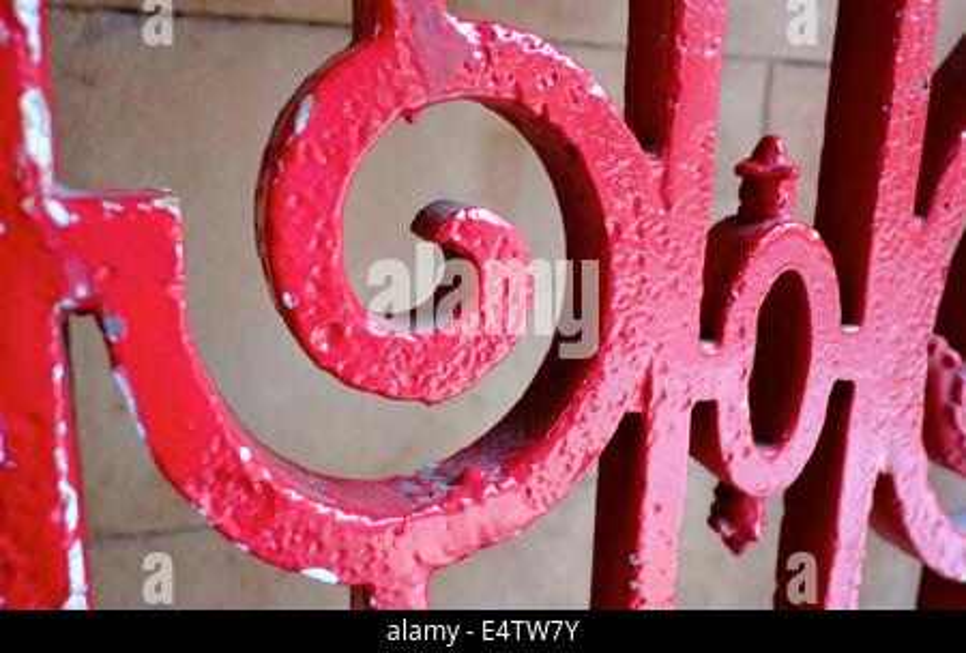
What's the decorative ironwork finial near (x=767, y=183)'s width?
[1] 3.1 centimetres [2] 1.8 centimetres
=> [1]
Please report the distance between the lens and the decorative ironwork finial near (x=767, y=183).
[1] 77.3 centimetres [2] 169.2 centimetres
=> [1]
